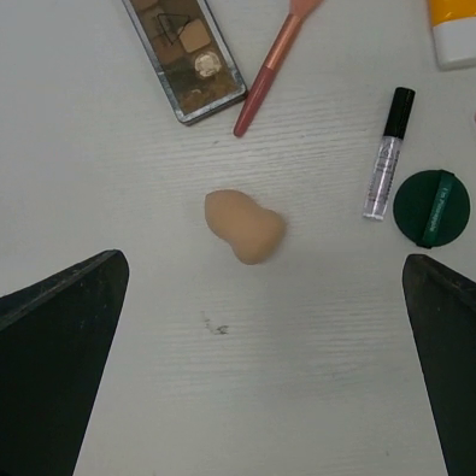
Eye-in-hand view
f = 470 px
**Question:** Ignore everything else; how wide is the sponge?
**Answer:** 3.3 cm

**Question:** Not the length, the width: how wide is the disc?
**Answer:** 5.0 cm

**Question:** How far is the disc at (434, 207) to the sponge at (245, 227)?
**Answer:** 12.5 cm

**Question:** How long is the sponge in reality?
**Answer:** 5.4 cm

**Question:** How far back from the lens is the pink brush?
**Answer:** 31.6 cm

